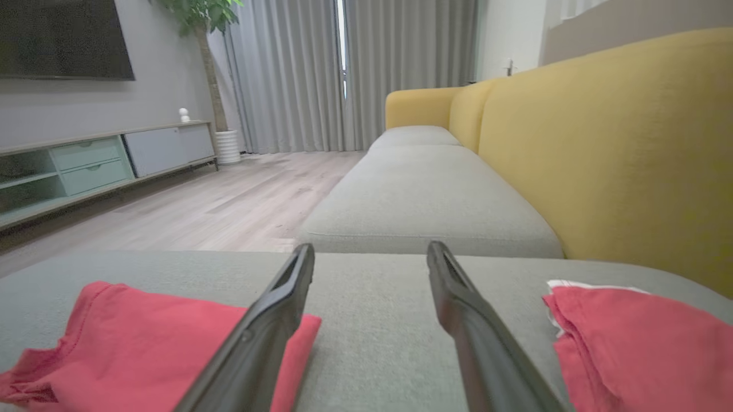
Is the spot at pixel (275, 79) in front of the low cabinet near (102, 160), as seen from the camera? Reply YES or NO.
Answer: NO
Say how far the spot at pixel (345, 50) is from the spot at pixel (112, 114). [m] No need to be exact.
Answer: 2.4
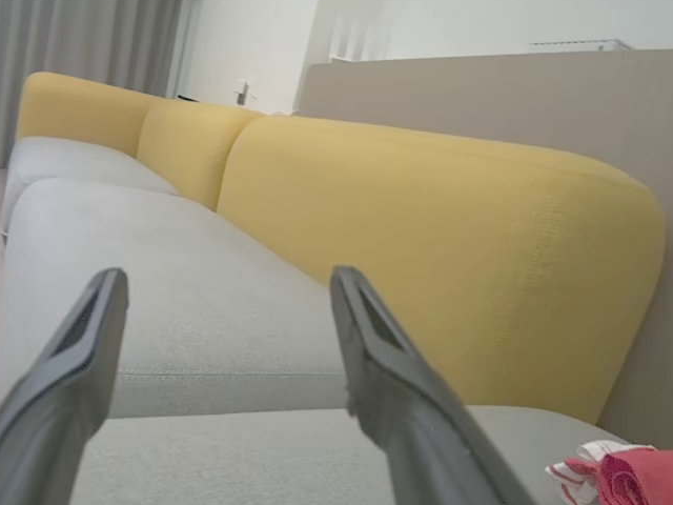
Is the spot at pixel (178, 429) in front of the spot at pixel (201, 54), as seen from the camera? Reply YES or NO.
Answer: YES
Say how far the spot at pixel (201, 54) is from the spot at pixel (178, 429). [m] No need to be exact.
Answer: 2.9
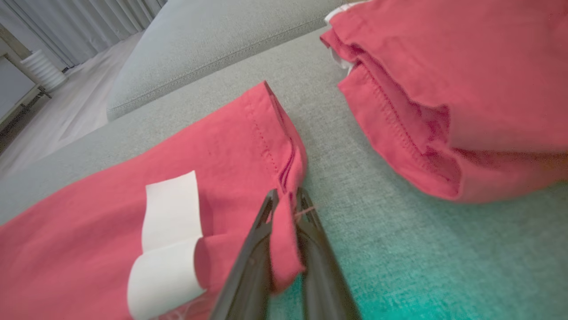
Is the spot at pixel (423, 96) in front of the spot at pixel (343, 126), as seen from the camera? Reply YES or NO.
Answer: YES
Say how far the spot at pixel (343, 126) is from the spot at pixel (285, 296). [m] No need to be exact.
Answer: 0.1
